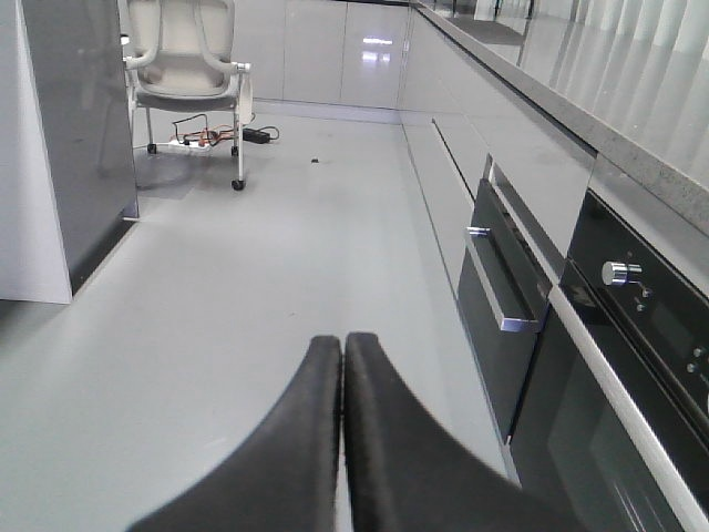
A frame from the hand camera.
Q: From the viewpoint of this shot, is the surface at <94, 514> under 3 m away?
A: yes
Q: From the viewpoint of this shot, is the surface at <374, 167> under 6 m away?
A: yes
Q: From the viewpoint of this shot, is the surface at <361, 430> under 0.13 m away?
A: yes
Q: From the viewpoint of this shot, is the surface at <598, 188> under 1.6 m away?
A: yes
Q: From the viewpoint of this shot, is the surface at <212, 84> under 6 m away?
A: yes
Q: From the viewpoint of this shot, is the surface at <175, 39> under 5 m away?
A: yes
